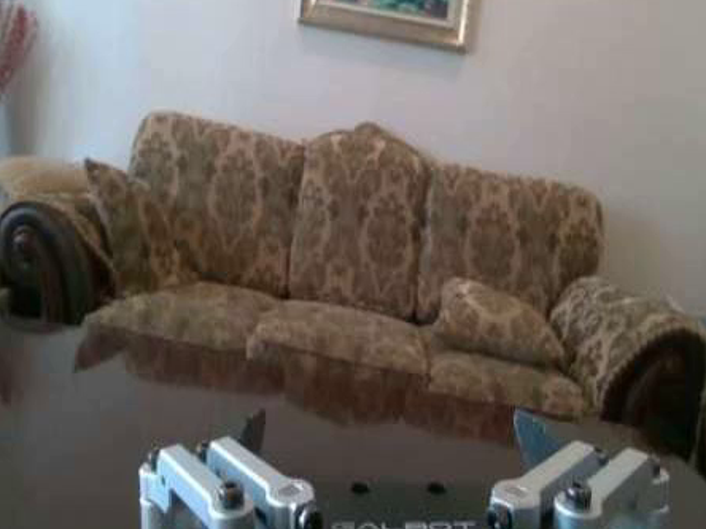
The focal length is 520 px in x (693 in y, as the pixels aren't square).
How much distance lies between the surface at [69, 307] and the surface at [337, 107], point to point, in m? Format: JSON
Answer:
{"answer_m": 1.35}
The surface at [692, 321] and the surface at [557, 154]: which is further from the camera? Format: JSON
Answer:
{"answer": "surface at [557, 154]"}
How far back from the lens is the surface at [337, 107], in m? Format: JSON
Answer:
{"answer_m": 2.50}
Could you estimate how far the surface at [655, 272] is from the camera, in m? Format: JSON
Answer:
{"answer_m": 2.45}
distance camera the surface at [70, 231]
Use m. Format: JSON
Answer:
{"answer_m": 1.69}
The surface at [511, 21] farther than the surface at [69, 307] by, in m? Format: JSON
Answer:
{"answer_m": 0.73}
